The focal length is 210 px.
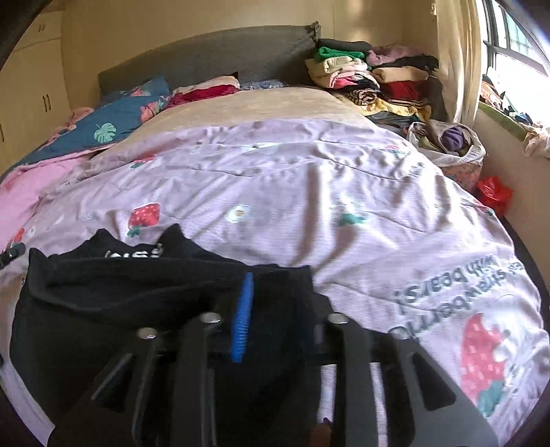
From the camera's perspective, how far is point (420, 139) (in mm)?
937

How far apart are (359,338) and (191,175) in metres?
0.357

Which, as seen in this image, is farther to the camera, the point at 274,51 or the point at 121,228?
the point at 274,51

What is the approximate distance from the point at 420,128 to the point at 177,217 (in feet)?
4.682

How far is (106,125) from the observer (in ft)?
2.137

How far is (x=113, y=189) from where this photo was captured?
13.50 inches

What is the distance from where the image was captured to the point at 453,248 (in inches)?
7.14

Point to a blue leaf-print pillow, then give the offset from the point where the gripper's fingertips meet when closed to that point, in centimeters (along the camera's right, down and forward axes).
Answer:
(110,120), offset (-76.0, -52.5, 53.9)

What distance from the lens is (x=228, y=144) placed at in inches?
17.21

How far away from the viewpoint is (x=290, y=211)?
25.4cm

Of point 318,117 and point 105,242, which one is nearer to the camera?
point 105,242

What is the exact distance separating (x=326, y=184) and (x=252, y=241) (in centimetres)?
14.0

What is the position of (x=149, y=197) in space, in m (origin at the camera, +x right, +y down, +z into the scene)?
(-0.204, -0.047, 0.302)

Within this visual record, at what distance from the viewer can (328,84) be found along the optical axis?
112.7 cm

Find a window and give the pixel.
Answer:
[515,41]

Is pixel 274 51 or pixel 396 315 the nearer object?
pixel 396 315

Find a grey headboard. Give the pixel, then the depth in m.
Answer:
(223,48), 1.257 m

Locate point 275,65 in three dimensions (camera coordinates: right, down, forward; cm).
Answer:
(1.5, -131.3, 136.8)

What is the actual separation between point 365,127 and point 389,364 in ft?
1.782

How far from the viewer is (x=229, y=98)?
1072 mm
